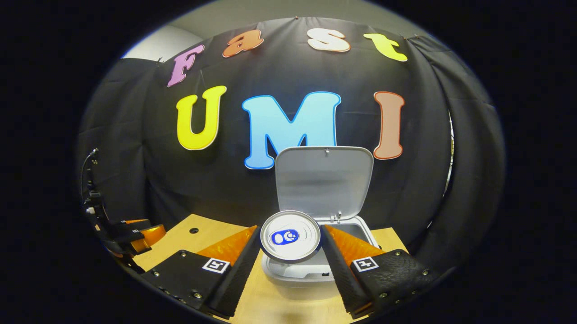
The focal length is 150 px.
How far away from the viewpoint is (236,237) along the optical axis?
11.1cm

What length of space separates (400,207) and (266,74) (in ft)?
2.83

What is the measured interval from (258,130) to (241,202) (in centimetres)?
34.9

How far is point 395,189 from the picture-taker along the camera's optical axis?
1.595 ft

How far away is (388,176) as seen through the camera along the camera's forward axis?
477 mm

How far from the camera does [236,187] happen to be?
564 millimetres

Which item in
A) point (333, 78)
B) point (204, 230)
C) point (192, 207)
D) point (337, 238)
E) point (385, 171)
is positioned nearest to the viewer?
point (337, 238)

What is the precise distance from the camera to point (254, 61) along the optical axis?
0.42 meters

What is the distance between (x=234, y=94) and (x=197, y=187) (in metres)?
0.52

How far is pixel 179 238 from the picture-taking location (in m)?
0.47

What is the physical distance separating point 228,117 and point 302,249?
1.769 ft

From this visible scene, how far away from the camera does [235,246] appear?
9.4 cm

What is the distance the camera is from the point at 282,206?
1.015 feet

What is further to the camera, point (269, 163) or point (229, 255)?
point (269, 163)

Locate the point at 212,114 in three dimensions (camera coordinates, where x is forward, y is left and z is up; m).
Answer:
(0.475, 0.302, 0.233)

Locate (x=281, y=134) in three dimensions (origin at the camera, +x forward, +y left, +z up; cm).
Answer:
(46.7, 2.6, 12.0)

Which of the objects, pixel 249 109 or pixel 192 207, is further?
pixel 192 207

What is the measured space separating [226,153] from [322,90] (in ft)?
1.46

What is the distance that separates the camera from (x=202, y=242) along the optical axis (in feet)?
1.60

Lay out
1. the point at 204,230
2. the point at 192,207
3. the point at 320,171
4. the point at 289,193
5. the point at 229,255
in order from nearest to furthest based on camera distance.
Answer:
the point at 229,255, the point at 320,171, the point at 289,193, the point at 204,230, the point at 192,207

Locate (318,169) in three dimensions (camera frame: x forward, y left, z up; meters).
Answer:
(0.263, -0.055, -0.008)

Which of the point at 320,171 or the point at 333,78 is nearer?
the point at 320,171

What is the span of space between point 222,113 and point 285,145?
293mm
